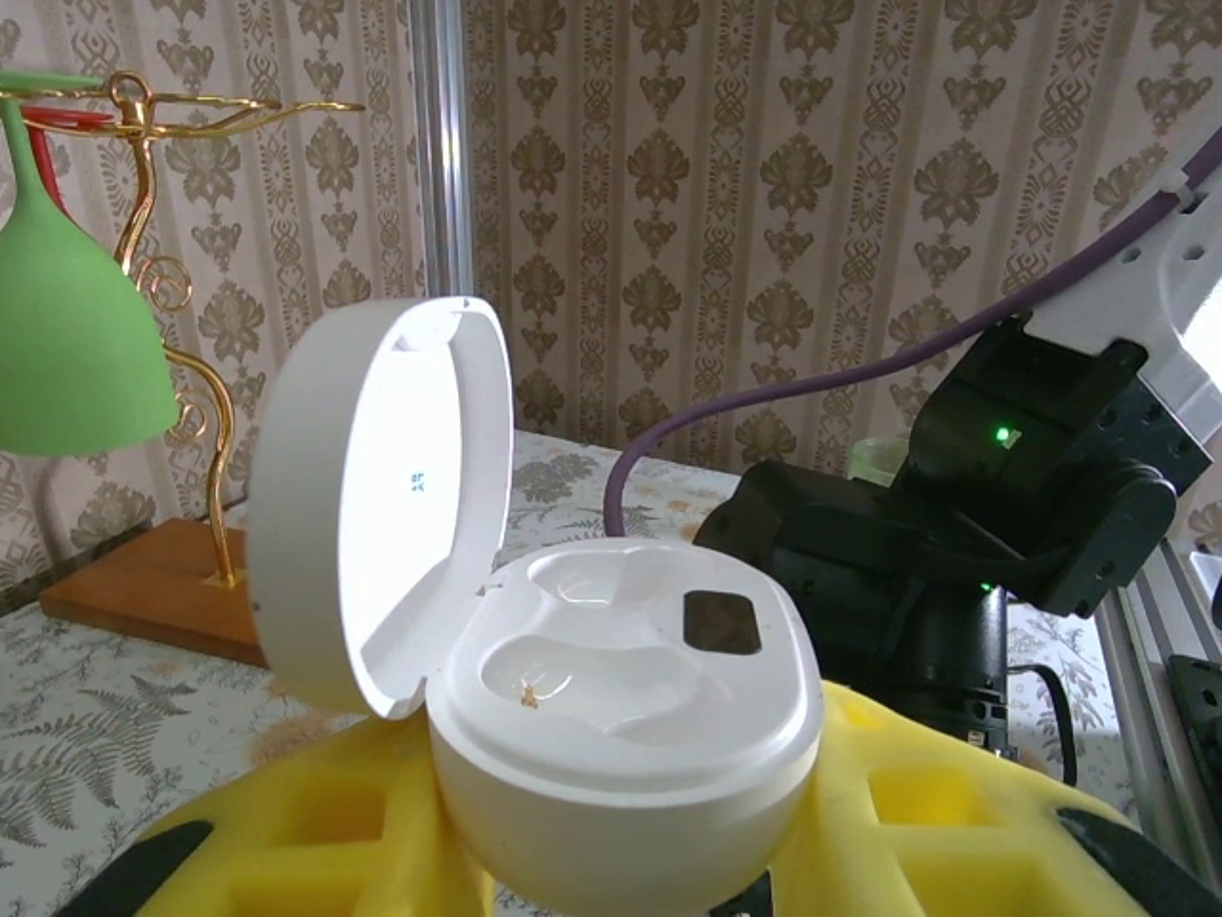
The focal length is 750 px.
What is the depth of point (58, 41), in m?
0.499
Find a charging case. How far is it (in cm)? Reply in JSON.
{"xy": [621, 692], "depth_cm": 7.9}
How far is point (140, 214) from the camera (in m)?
0.434
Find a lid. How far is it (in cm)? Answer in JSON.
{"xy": [337, 463], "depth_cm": 7.1}
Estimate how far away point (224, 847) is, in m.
0.063
